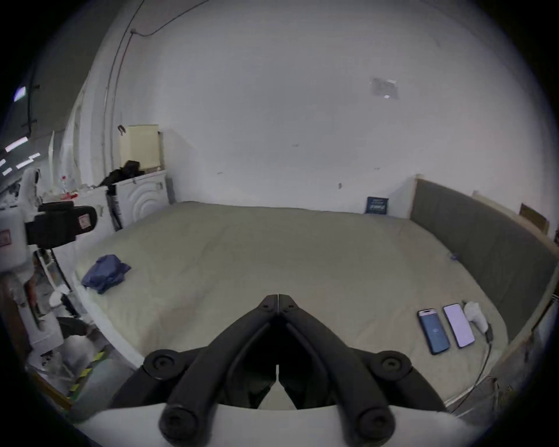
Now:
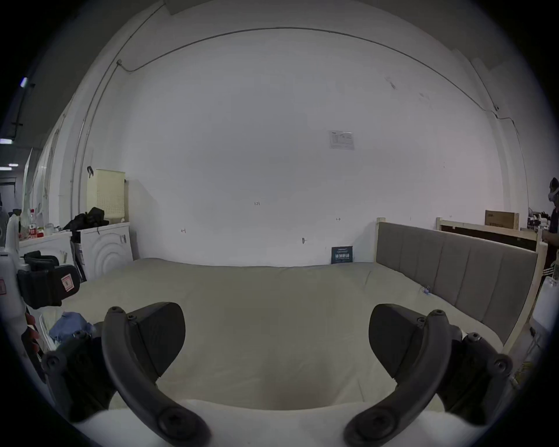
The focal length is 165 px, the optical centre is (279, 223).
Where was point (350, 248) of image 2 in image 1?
[386, 200]
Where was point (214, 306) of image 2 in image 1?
[248, 240]
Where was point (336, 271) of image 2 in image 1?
[369, 222]
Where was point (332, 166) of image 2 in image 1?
[374, 114]
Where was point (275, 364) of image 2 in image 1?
[300, 297]
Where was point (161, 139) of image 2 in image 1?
[193, 88]
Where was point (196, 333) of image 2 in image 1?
[229, 264]
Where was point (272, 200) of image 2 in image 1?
[310, 143]
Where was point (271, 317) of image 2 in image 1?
[302, 254]
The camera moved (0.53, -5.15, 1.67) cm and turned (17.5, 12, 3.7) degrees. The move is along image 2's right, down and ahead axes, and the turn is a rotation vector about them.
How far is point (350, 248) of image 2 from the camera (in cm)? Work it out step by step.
Same point in image 1: (386, 200)
Lens distortion: too large to triangulate
Estimated depth ≈ 122.3 cm
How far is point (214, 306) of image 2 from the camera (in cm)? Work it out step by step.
Same point in image 1: (248, 240)
Lens distortion: too large to triangulate
Estimated depth ≈ 62.4 cm
